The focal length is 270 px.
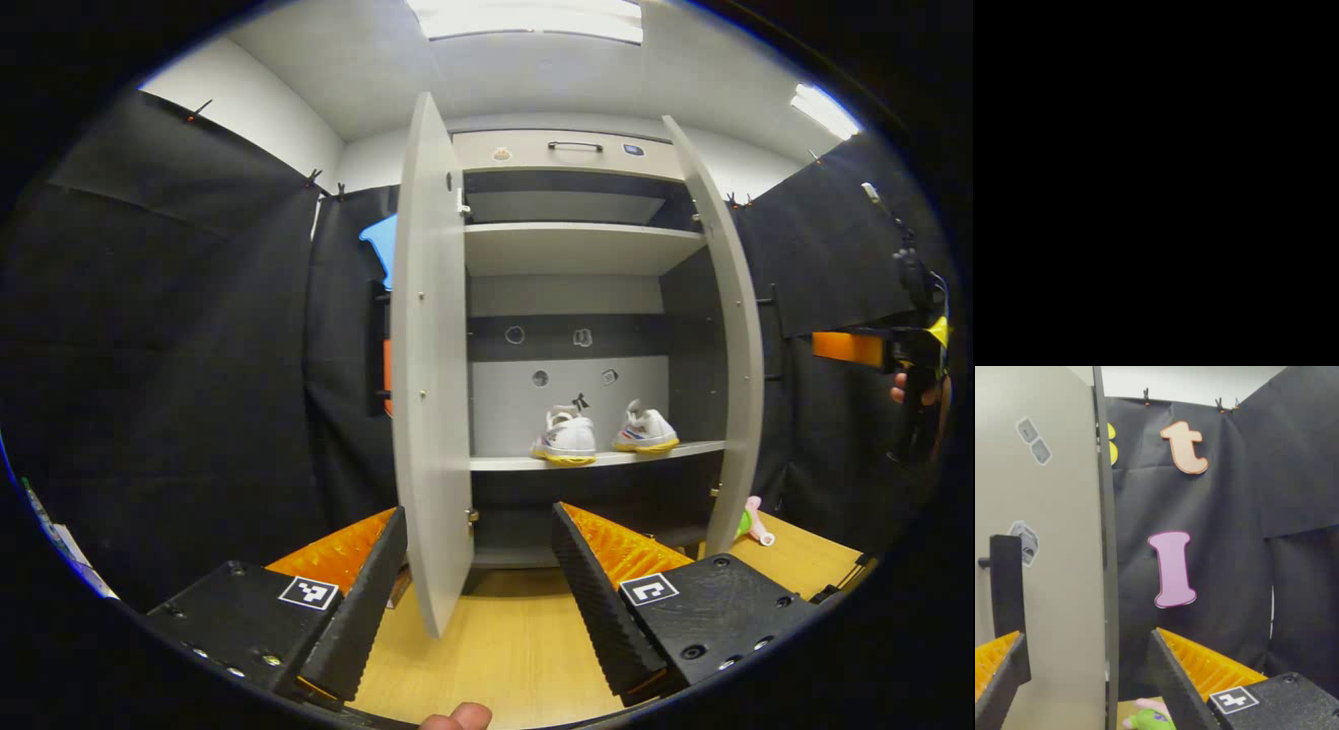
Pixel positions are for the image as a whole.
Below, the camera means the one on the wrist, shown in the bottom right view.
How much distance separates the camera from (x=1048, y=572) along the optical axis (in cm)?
28.2

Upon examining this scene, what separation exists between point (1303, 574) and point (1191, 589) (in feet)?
1.602

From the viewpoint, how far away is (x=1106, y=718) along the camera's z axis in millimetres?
405

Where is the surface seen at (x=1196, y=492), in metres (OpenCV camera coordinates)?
(0.181, -0.267, 1.110)

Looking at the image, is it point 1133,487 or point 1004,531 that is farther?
point 1133,487

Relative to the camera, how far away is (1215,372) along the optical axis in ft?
4.204

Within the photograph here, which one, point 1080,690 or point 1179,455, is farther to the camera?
point 1179,455

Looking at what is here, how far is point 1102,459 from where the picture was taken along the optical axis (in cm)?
42.6

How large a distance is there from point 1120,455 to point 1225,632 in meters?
0.979

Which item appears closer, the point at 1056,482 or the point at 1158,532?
the point at 1056,482

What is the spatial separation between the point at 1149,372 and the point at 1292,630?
1.655 m

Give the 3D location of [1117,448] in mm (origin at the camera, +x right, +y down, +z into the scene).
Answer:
(-153, -493, 1058)

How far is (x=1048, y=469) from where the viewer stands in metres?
0.286

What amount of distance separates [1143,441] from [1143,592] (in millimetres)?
741

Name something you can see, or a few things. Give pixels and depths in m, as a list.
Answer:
- dark upright handle (1007, 584): 0.178 m

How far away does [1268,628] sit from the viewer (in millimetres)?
1107

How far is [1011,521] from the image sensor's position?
226 millimetres

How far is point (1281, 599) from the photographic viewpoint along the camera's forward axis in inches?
42.00
